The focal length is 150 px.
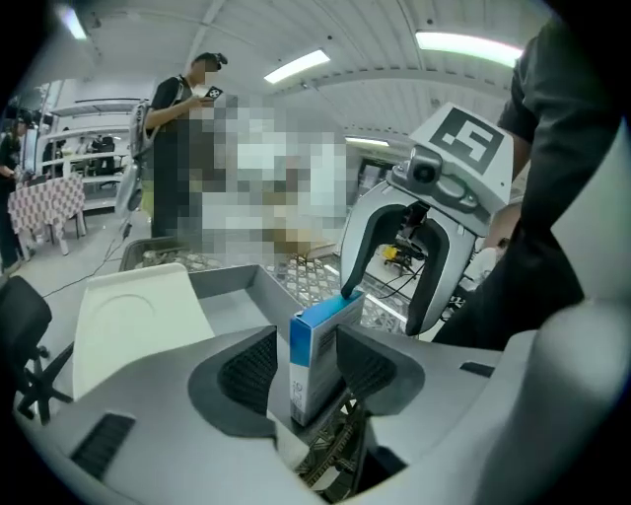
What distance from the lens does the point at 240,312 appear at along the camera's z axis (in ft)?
0.73

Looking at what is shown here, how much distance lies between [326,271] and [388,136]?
4.30 metres

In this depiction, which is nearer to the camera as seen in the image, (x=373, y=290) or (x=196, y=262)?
(x=196, y=262)

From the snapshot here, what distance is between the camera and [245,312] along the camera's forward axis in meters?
0.23

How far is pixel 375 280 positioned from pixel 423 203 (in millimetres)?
413

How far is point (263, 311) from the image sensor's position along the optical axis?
241mm

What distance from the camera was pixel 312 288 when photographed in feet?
1.19

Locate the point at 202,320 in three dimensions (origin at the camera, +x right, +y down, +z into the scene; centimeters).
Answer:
(-11.1, 6.9, 12.4)

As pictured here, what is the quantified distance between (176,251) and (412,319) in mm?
482

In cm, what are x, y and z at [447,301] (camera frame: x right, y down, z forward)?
(9.8, 3.5, 8.2)

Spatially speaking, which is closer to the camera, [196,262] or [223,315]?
[223,315]

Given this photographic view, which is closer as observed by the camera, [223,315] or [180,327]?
[180,327]

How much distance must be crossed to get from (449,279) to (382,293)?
38.0 centimetres

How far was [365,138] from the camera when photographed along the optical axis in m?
3.07

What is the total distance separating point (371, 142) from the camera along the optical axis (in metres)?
3.06

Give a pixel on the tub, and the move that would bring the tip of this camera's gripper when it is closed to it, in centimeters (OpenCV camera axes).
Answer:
(232, 295), offset (-15.0, 2.3, 13.2)

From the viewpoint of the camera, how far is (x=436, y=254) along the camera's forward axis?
0.10 m

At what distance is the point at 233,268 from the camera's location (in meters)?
0.23
